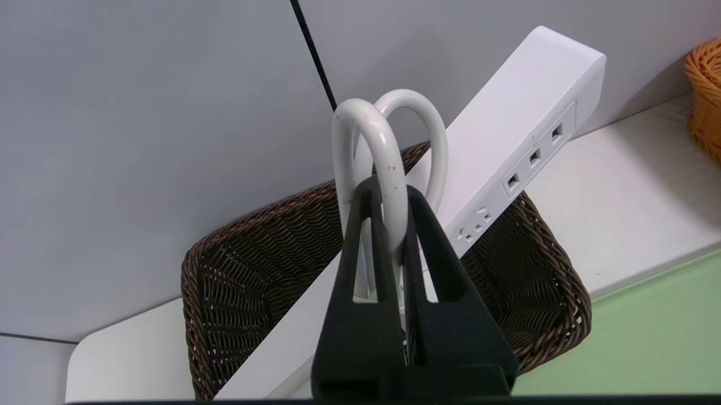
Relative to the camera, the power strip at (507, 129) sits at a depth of 6 inches.
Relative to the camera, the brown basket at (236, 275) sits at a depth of 14 inches.
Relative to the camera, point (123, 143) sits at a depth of 9 inches.
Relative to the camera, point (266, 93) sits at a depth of 10 inches.
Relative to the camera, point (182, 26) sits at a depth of 8 inches.
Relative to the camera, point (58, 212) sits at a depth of 11 inches.
